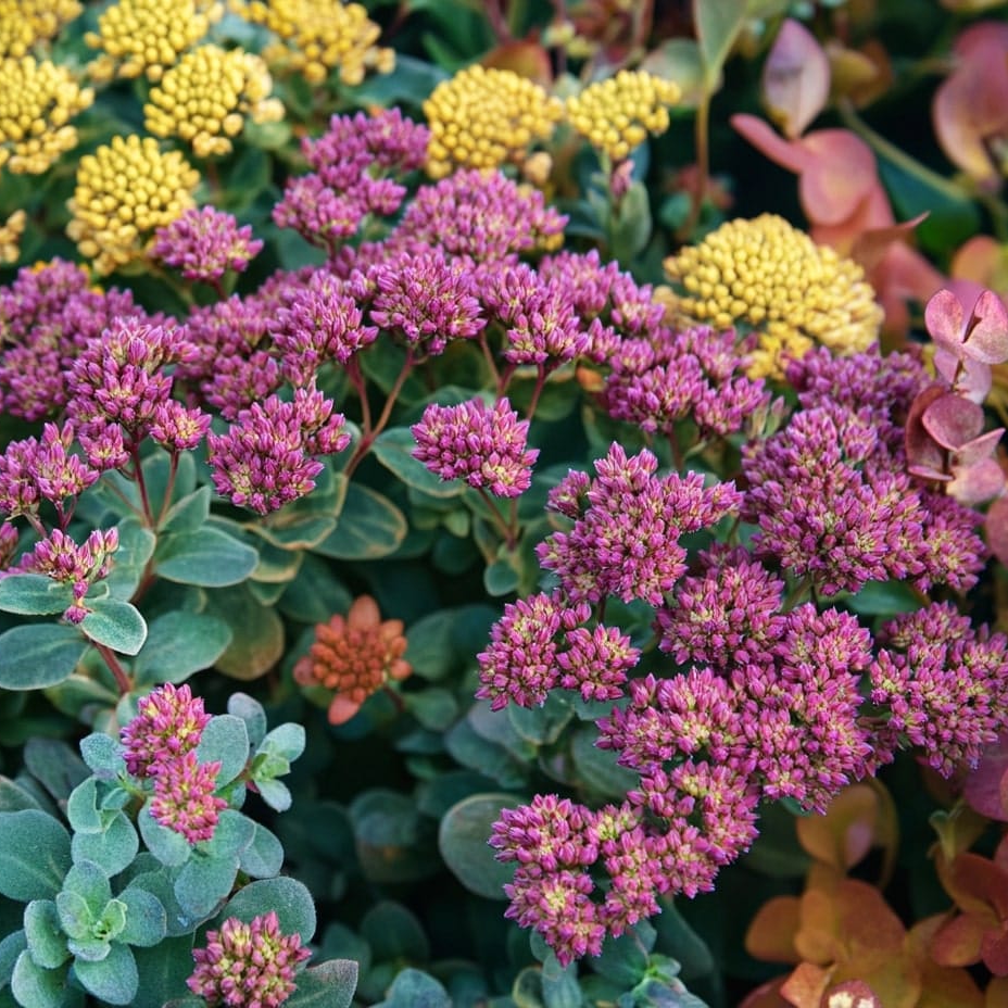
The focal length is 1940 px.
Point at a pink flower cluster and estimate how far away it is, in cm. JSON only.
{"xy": [174, 760], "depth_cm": 48.4}
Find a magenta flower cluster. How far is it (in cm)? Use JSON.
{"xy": [740, 637], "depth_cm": 50.7}
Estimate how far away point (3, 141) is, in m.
0.62
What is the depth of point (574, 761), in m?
0.56
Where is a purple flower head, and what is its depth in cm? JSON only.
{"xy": [629, 528], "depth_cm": 50.1}
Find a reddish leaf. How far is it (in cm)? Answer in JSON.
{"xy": [795, 79], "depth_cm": 68.3}
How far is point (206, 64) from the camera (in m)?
0.61
